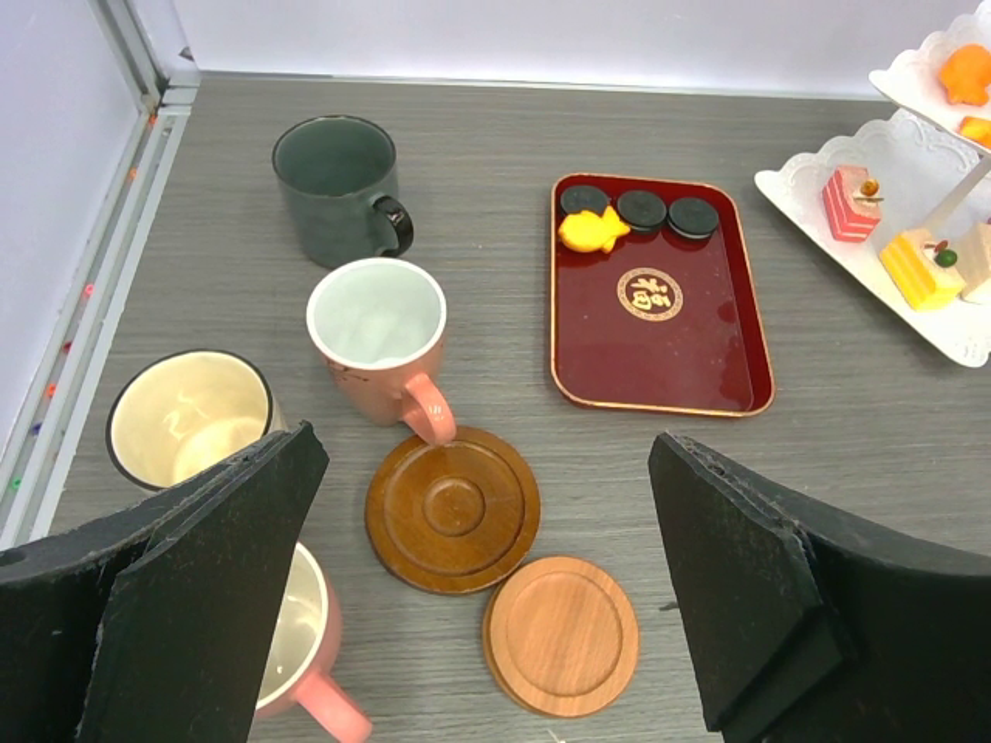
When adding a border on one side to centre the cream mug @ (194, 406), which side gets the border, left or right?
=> left
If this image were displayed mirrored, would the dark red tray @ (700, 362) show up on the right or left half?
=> left
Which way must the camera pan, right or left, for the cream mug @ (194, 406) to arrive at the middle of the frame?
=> left
